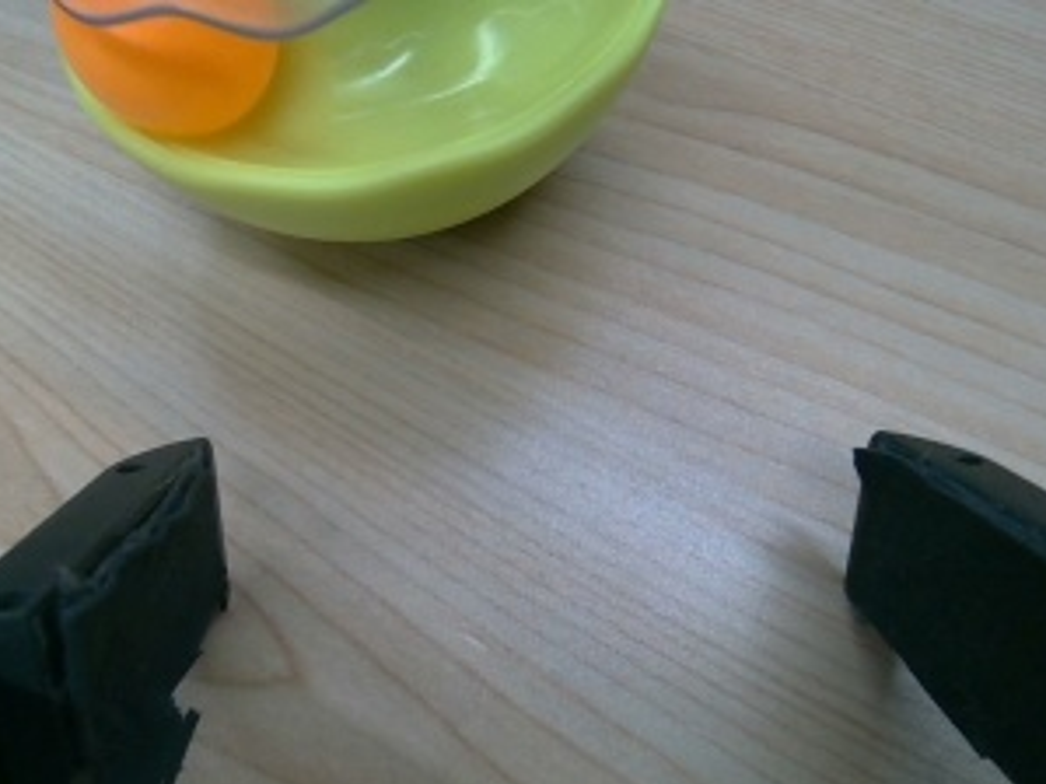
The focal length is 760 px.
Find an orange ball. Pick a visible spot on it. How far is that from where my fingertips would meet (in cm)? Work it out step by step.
Where the fingertips would meet: at (534, 464), depth ~ 11.2 cm
Orange ball: at (180, 78), depth ~ 8.8 cm
Forward = object depth - fingertip depth = 8.8 - 11.2 = -2.4 cm
Right of the fingertips ~ -4.3 cm
Down from the fingertips ~ -4.6 cm
Total distance = sqrt(forward**2 + right**2 + down**2) = sqrt((-2.4)**2 + (-4.3)**2 + (-4.6)**2) = 6.7 cm
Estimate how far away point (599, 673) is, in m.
0.095
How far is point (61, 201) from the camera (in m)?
0.134
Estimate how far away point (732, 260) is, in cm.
12.7
